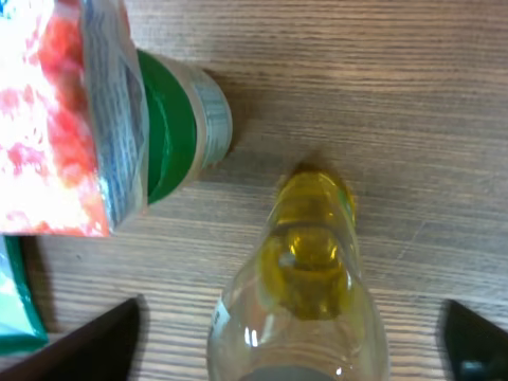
Q: In a horizontally flipped print of this photo, which half, right or left, should you tell a friend to check for the green packet at (0,328)?
A: Right
Q: Suppose the lens is sharp at the distance of the green-lidded jar at (191,115). Is the green packet at (0,328) blurry from being in front of the focus or behind the focus?
A: Behind the focus
Q: If the photo is revealed on screen with a downward wipe, which of the green-lidded jar at (191,115) or the green packet at (0,328) shows up first?
A: The green-lidded jar
Q: If the green packet at (0,328) were turned to face the green-lidded jar at (191,115), would it be facing to the left or right in the photo?
A: Right
Q: Reading the picture as a north-up map, is the green packet at (0,328) further north than the green-lidded jar at (191,115)?
A: No
